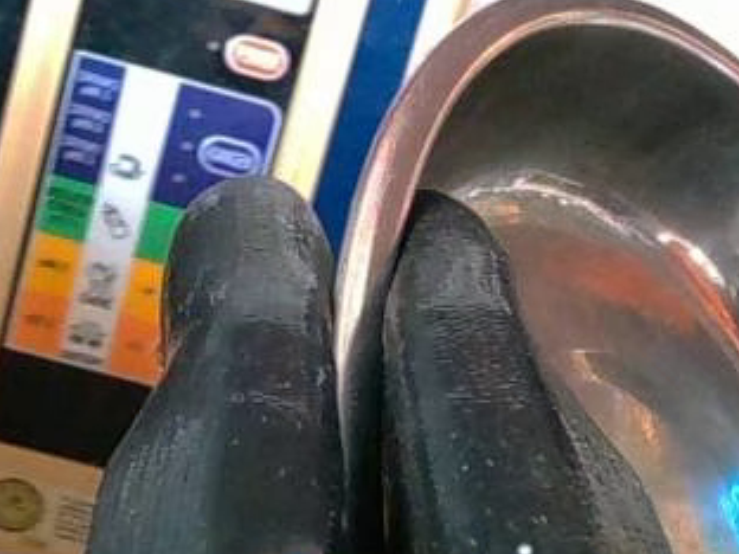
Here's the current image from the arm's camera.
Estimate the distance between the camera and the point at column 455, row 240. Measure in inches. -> 3.5 inches
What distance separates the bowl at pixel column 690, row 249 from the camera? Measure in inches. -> 8.2 inches
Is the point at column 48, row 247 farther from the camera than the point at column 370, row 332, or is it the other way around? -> the point at column 48, row 247
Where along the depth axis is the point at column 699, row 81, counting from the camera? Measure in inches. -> 7.1 inches
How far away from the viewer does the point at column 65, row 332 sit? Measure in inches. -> 12.0 inches
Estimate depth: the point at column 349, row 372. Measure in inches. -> 3.1 inches
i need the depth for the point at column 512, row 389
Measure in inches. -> 2.7 inches
